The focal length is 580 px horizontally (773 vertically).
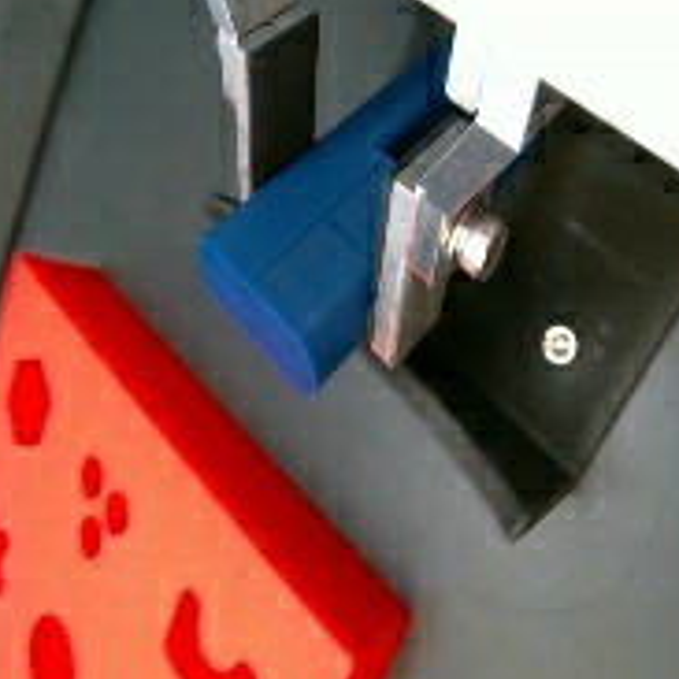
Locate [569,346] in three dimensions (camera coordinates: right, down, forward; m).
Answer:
(0.073, 0.002, 0.191)

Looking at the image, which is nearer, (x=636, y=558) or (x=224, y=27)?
(x=224, y=27)

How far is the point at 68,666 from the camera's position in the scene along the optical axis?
0.268 meters

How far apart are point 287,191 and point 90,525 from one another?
0.545 feet

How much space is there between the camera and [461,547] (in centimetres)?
21.8

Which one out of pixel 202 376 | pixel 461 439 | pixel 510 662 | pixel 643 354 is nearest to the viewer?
pixel 461 439

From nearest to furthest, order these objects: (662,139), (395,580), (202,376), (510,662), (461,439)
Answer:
1. (662,139)
2. (461,439)
3. (510,662)
4. (395,580)
5. (202,376)

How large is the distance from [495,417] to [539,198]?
0.059 metres

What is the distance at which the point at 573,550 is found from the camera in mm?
199

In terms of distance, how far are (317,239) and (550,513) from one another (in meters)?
0.117

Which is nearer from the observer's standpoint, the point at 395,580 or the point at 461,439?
the point at 461,439

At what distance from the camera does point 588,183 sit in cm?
19.7

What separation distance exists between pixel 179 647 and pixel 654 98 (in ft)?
0.699

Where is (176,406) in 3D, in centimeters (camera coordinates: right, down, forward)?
(-7.3, 2.2, 25.4)

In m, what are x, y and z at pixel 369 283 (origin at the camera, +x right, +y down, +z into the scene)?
(0.007, -0.010, 0.141)

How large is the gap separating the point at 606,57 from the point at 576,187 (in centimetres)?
13.7

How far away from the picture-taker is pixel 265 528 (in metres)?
0.215

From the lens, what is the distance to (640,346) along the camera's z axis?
18.6 cm

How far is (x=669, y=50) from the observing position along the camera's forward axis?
0.066m

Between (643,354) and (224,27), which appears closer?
(224,27)

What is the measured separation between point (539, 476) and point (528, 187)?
78 mm

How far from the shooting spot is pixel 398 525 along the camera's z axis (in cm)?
23.0

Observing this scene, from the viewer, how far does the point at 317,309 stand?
13.4cm
